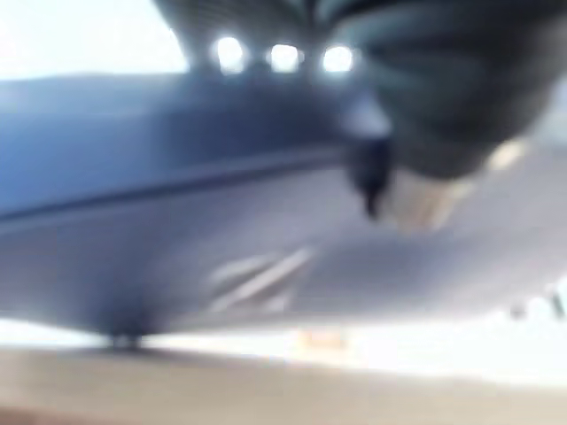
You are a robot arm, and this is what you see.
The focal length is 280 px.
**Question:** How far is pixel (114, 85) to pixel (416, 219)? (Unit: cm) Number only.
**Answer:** 9.9

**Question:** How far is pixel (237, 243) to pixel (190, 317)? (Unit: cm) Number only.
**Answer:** 7.3

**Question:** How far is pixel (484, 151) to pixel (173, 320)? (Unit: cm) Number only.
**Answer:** 15.6

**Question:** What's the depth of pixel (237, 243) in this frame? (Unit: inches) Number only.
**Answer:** 4.0

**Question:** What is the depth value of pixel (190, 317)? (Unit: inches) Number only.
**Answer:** 6.0

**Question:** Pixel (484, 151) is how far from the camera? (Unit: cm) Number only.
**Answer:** 6.6

